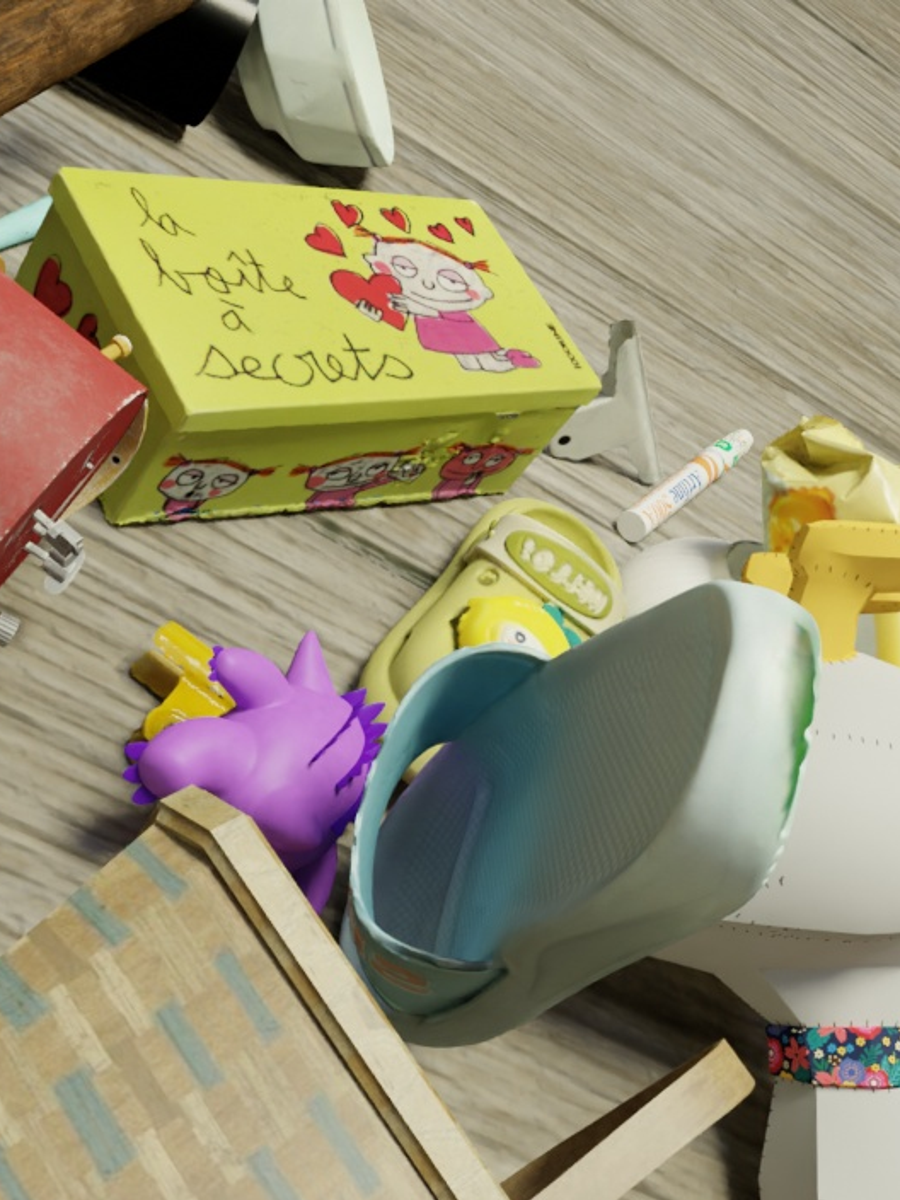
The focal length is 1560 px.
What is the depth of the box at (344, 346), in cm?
65.1
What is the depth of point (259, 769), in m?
0.48
